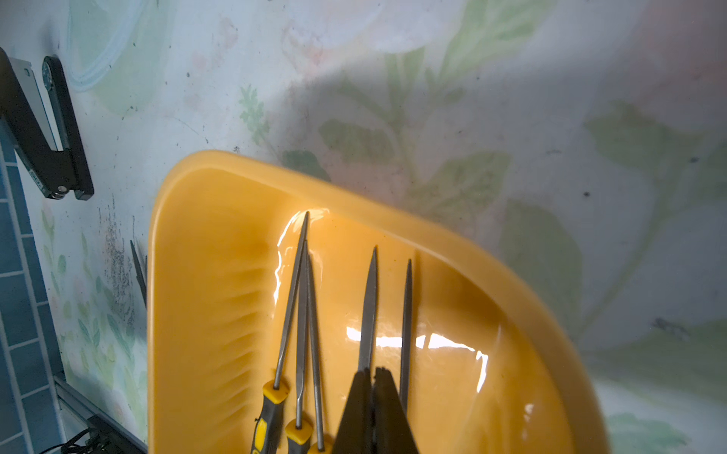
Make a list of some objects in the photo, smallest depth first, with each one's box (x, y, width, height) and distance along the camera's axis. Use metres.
- yellow plastic tray: [148, 151, 460, 303], 0.112 m
- metal needle file: [399, 259, 13, 156], 0.126 m
- metal needle file: [358, 247, 20, 124], 0.135 m
- metal needle file: [306, 256, 20, 197], 0.152 m
- metal needle file: [285, 241, 27, 213], 0.162 m

